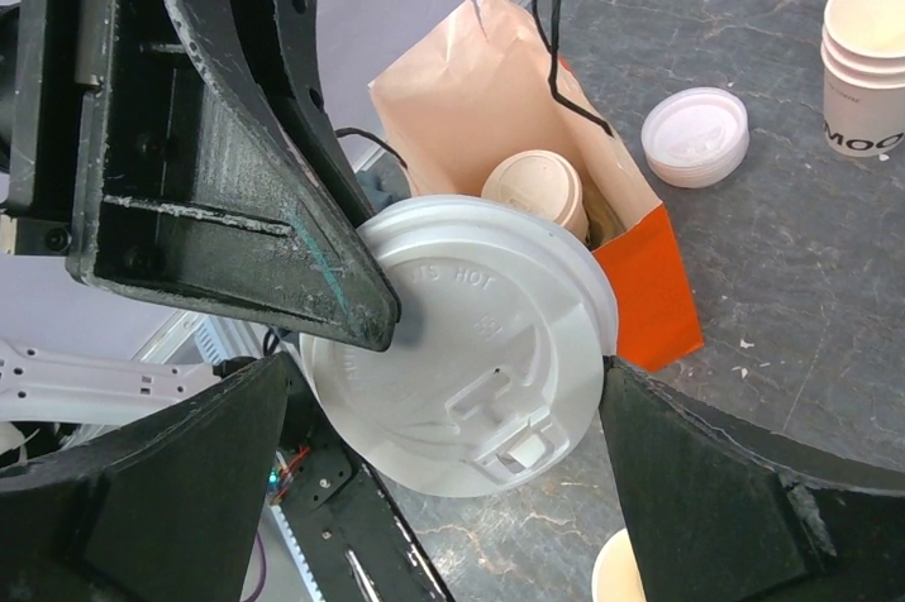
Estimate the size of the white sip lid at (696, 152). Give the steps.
Actual span ~ 9.6 cm
Edge pixels: (691, 88), (699, 187)
Span in pixels = sqrt((699 - 691)**2 + (187 - 88)**2) = 99 px
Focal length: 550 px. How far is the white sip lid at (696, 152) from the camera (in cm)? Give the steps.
Distance = focal length * actual span / span in pixels = 550 * 9.6 / 99 = 53.3 cm
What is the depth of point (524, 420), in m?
0.15
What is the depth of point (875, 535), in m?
0.05
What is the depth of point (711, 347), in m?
0.48
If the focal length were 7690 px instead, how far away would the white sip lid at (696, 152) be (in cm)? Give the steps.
Distance = focal length * actual span / span in pixels = 7690 * 9.6 / 99 = 745.7 cm
